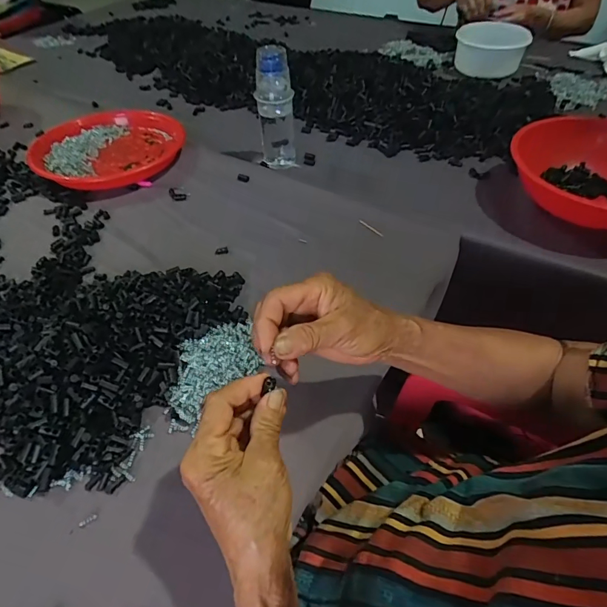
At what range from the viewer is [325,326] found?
0.304 meters

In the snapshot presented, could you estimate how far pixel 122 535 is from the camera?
348 millimetres

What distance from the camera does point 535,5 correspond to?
101.4 cm

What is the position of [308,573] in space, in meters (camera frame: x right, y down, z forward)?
(0.005, 0.250, 0.383)

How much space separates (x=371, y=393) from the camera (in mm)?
486

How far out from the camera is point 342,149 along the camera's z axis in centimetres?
79.4

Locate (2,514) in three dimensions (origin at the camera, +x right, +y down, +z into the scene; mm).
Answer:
(-260, 182, 358)

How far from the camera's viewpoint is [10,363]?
0.425m

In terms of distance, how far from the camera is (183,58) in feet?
3.314

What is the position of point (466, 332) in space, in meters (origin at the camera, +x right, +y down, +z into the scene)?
(0.149, 0.027, 0.378)

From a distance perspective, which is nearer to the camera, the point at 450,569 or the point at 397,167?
the point at 450,569

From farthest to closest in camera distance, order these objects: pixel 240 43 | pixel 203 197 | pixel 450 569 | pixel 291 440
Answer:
pixel 240 43 > pixel 203 197 > pixel 291 440 > pixel 450 569

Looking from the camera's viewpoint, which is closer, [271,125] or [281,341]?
[281,341]

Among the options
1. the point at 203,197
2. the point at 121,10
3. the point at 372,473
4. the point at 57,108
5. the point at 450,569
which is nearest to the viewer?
the point at 450,569

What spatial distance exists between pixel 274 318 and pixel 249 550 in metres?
0.146

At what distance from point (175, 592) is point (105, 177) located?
59.5 cm

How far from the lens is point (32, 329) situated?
0.450 meters

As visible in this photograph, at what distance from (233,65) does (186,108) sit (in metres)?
0.156

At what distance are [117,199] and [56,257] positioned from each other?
0.151 metres

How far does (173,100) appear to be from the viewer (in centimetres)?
94.3

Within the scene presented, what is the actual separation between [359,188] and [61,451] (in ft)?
1.799

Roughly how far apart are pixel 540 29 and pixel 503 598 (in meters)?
1.289

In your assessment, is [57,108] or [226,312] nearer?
[226,312]
